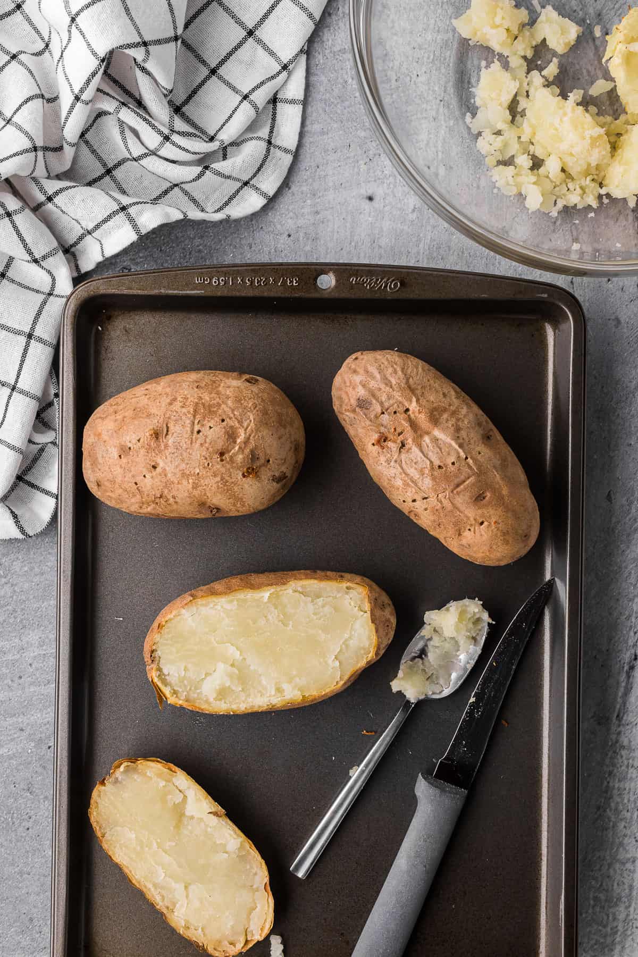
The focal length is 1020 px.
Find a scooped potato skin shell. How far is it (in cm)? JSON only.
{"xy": [264, 582], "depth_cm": 46.5}
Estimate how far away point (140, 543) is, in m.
0.49
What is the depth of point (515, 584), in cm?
48.6
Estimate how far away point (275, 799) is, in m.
0.48
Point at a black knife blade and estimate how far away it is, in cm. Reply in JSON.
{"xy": [490, 695], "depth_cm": 47.7}
